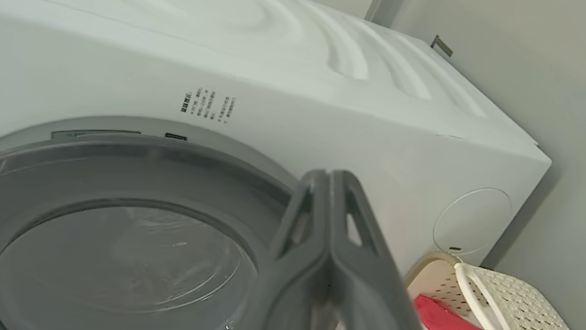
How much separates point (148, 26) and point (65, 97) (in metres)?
0.102

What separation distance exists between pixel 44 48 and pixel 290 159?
0.794ft

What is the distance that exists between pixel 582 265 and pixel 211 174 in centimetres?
42.7

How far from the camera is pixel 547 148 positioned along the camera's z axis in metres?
0.621

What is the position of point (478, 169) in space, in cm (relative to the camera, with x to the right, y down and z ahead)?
(20.9, 0.5, 52.9)

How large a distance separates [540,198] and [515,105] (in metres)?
0.168

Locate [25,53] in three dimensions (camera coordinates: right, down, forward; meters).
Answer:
(-0.230, -0.096, 0.417)

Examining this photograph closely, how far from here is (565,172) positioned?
585 millimetres

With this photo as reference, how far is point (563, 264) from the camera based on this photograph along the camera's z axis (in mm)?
547

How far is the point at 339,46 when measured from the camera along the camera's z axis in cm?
69.3

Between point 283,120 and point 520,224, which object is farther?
point 520,224

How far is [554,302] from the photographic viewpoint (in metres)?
0.544

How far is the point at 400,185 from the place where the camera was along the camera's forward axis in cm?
52.4

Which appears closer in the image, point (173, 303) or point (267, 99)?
point (267, 99)

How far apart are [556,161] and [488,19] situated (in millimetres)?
342

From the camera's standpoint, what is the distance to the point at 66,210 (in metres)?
0.471

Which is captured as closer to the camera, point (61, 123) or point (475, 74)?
point (61, 123)

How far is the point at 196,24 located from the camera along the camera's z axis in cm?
52.8

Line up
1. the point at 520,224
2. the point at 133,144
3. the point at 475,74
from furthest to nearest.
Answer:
the point at 475,74, the point at 520,224, the point at 133,144

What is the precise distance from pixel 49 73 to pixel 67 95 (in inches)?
0.94

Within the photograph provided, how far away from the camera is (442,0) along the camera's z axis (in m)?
0.997

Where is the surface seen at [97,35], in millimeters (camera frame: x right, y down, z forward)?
(-169, -112, 418)

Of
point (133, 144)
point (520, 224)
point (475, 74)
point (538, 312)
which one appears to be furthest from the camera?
point (475, 74)
